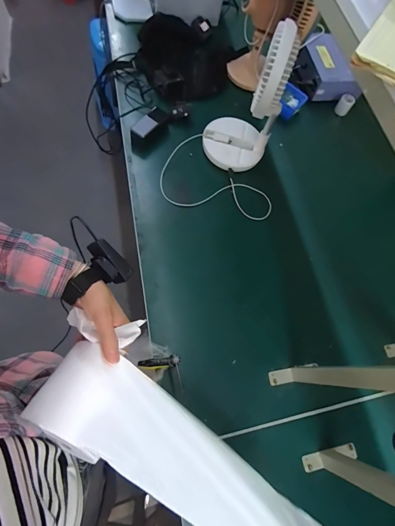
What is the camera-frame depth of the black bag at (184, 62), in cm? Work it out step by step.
Opposite edges: (138, 51), (246, 51)
Physical size parallel to the image plane ≈ 37.7 cm
Size in the image = 246 - 138 = 108 px
Focal length ≈ 280 px
Distance from the camera = focal length * physical size / size in the image = 280 * 37.7 / 108 = 97.7 cm
